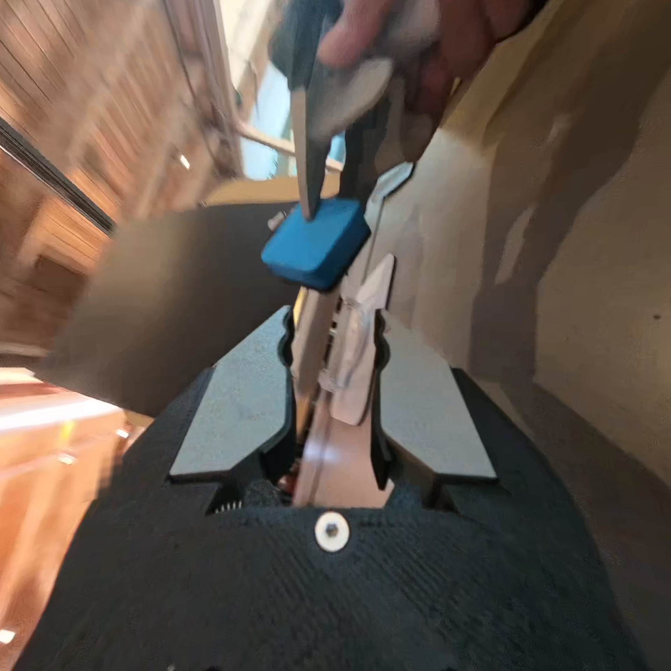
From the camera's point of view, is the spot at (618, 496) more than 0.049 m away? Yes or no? yes
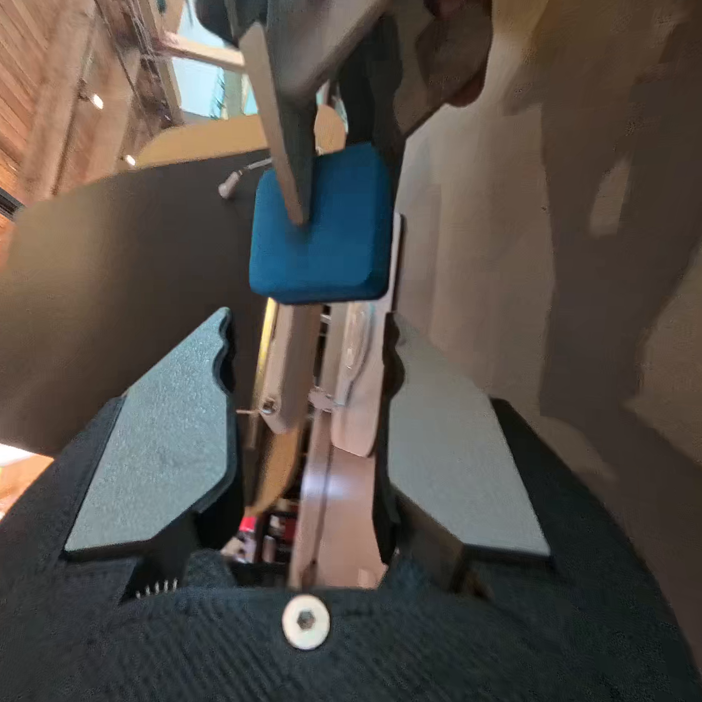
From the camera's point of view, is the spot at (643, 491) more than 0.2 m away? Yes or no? no
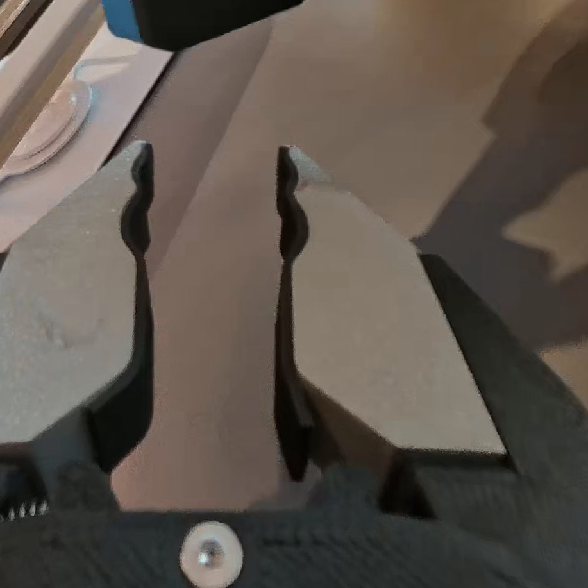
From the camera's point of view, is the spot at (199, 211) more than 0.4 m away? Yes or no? no
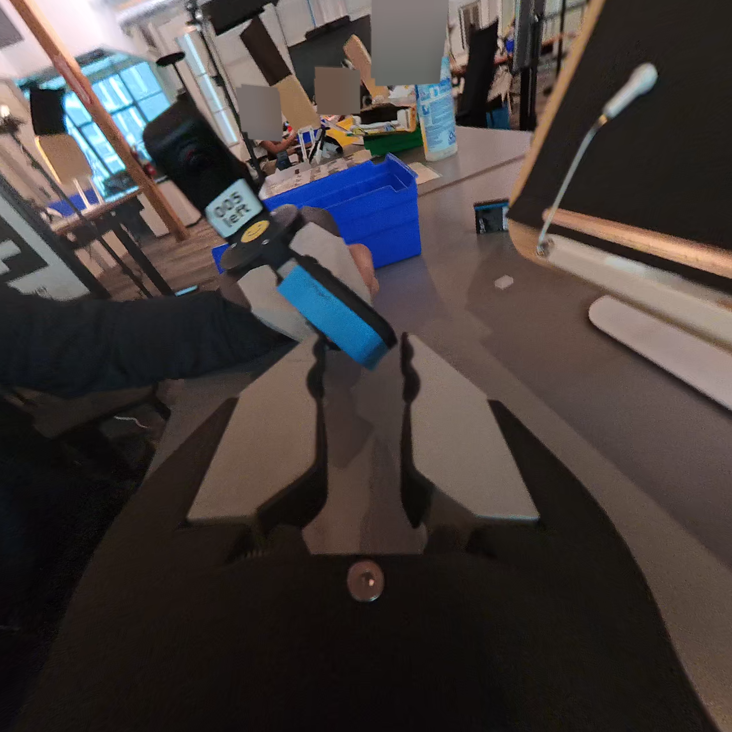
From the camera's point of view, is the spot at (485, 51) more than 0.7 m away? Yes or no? yes
